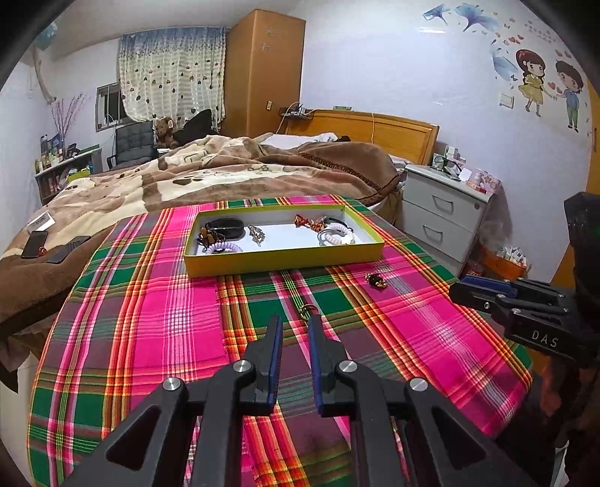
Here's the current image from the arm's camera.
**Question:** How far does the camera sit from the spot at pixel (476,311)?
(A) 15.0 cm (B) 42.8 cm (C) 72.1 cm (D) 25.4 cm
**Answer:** D

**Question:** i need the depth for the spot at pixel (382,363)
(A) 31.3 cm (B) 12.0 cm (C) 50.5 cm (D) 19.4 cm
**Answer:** D

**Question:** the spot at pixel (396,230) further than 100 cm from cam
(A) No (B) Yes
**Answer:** A

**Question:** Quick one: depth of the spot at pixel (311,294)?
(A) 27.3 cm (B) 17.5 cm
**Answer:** A

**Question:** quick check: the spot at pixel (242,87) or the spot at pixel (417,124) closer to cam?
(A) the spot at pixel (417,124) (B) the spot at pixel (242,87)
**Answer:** A

